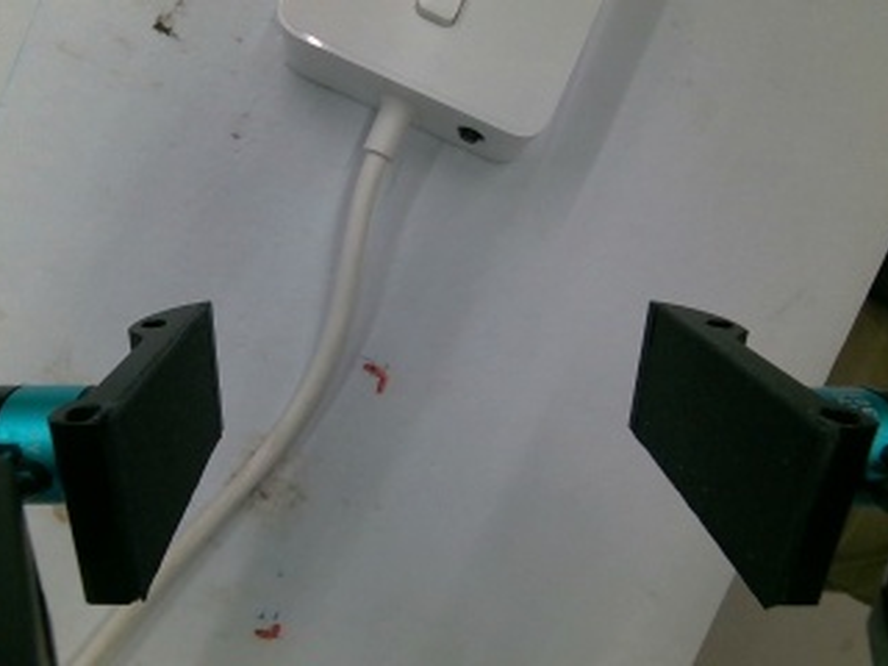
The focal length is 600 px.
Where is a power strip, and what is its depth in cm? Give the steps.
Position in the image: (475, 59)
Opposite edges: (312, 80), (567, 80)
Apparent size = 567 - 312 = 255 px
True size ≈ 7.9 cm
Distance = focal length × true size / apparent size = 600 × 7.9 / 255 = 18.6 cm
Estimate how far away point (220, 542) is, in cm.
20.7
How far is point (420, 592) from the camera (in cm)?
21.0
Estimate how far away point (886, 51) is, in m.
0.206
